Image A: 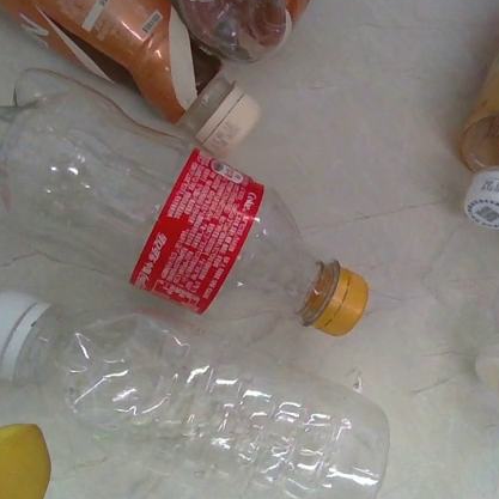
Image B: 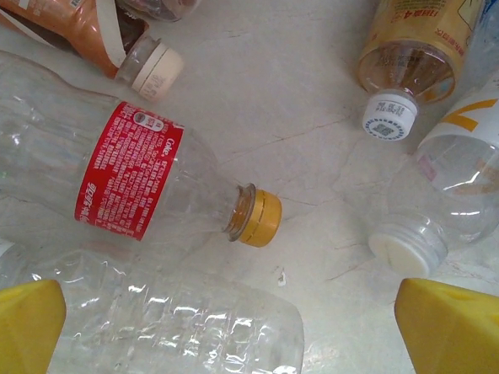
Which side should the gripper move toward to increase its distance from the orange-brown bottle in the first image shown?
right

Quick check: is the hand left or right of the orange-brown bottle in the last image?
left

